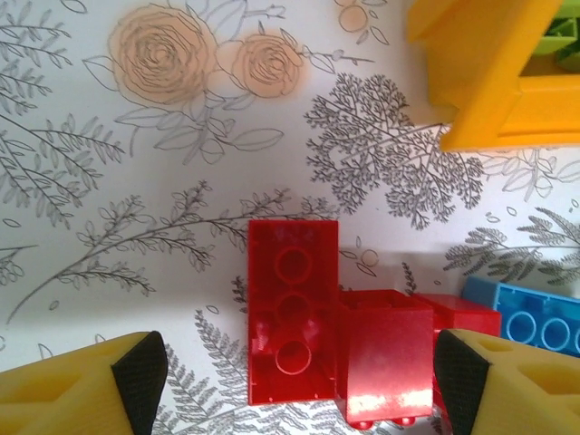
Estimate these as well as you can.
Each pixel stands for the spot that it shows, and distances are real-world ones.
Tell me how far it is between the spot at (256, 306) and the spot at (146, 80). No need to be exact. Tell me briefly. Approximately 4 in.
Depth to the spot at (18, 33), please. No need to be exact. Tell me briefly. Close to 5 in.
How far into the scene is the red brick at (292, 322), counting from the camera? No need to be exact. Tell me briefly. I'd say 5 in.
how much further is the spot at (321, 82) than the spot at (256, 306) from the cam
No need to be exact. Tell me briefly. Around 1 in, I think.
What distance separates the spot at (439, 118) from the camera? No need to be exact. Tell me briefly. The depth is 6 in.
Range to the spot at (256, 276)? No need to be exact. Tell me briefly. The spot at (256, 276) sits about 5 in away.
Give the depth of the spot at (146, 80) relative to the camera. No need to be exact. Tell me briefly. Maybe 5 in.
